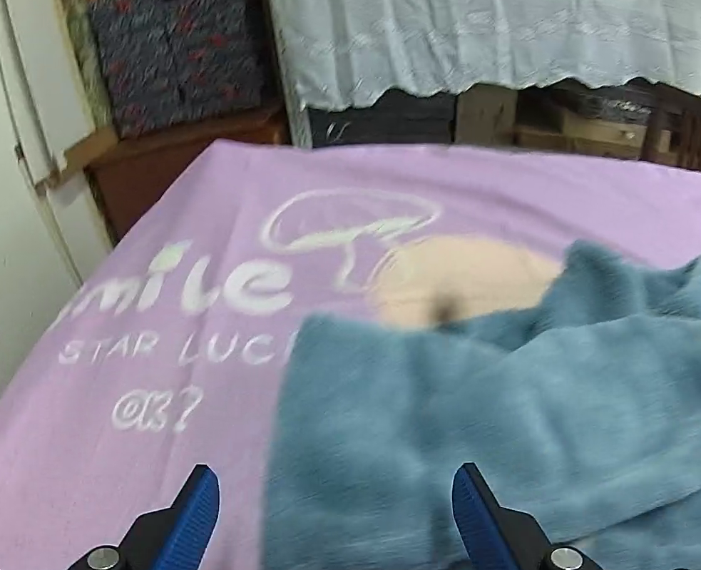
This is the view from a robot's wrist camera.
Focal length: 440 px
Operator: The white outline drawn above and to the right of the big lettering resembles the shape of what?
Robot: A mushroom
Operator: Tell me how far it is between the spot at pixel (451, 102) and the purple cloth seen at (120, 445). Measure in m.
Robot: 1.095 metres.
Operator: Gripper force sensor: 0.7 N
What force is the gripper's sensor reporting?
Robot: 0.7 N
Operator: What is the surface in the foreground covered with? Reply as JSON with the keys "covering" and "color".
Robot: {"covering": "printed cloth", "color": "light purple"}
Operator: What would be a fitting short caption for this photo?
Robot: Gripper over fuzzy blue fabric
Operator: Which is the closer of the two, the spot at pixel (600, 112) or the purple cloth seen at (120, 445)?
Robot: The purple cloth seen at (120, 445).
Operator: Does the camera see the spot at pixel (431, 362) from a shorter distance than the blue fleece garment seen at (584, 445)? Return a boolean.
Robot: False
